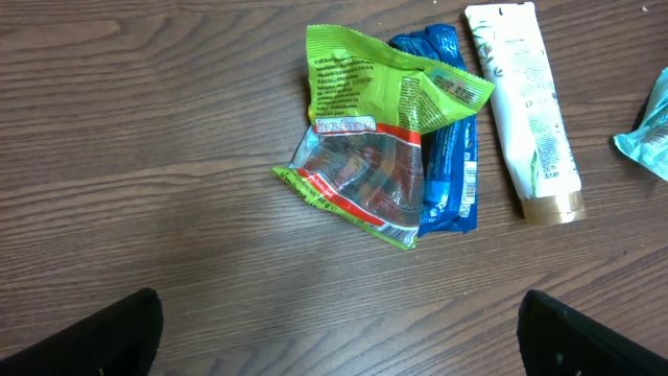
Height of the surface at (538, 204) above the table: 0.032 m
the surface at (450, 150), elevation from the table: 0.038 m
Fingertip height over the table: 0.198 m
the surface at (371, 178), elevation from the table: 0.029 m
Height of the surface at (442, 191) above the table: 0.031 m
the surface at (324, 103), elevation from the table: 0.031 m
